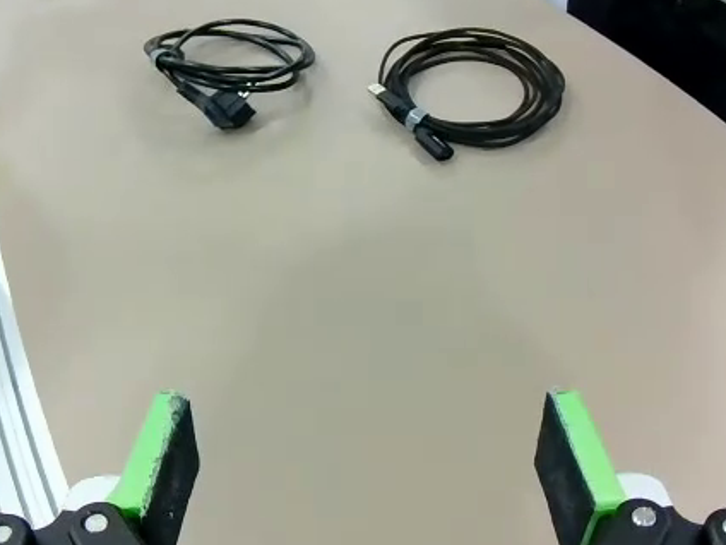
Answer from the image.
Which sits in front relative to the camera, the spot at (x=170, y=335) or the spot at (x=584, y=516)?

The spot at (x=584, y=516)

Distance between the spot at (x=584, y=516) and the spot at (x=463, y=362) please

10.7 inches

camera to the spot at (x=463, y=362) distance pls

14.9 inches

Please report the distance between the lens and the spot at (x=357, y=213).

17.8 inches

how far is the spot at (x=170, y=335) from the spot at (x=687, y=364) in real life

13.7 inches

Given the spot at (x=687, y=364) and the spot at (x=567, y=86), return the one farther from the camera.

The spot at (x=567, y=86)

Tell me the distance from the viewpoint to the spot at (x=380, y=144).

19.4 inches

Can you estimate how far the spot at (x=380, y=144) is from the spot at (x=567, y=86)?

7.3 inches

